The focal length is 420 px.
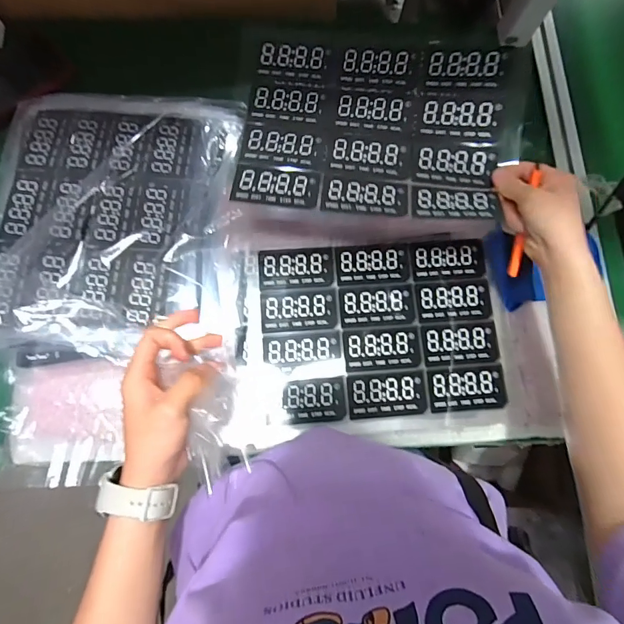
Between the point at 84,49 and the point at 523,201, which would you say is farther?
the point at 84,49

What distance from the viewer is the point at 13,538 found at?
147.4cm

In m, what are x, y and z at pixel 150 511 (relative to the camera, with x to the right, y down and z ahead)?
(-0.120, 0.148, 0.318)

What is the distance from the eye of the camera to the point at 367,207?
0.429 meters

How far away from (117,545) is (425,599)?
0.228 metres

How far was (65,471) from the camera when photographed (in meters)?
0.448

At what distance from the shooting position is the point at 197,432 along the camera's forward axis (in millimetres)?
353

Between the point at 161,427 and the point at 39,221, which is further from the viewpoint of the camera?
the point at 39,221

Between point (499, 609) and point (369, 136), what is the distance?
1.376ft

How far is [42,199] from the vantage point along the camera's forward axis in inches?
19.45

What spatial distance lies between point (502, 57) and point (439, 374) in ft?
1.156

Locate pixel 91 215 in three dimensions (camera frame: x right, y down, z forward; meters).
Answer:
(-0.264, -0.116, 0.491)

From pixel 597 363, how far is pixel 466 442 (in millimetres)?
183

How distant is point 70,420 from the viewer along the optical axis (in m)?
0.464

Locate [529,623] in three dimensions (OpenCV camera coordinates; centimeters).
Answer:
(10.0, 14.3, 20.0)

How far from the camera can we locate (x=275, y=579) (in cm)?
25.3

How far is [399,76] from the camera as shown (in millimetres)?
451

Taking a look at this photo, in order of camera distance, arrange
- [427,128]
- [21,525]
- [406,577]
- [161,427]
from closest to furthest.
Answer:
[406,577]
[161,427]
[427,128]
[21,525]

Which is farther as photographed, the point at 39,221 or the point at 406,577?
the point at 39,221

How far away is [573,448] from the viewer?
0.369 m

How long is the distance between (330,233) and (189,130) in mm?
229

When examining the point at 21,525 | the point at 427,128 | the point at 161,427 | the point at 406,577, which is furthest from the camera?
the point at 21,525

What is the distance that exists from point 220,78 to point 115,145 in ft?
0.556
